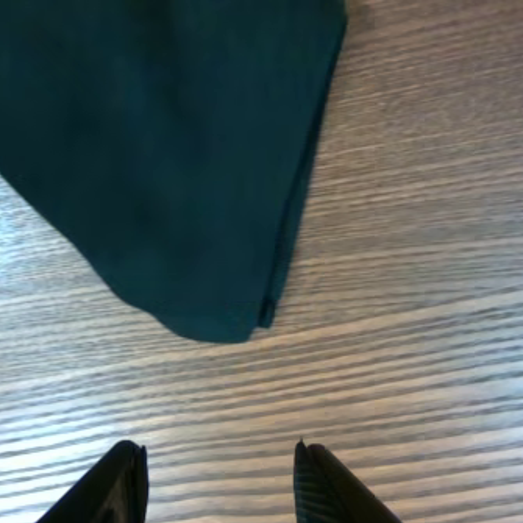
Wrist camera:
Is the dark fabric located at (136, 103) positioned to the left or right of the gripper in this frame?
For the dark fabric located at (136, 103), it's left.
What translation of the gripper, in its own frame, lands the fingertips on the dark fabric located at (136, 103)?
Shift 0.029 metres to the left, 0.054 metres up and 0.108 metres forward.
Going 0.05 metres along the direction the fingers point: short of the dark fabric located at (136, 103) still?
yes
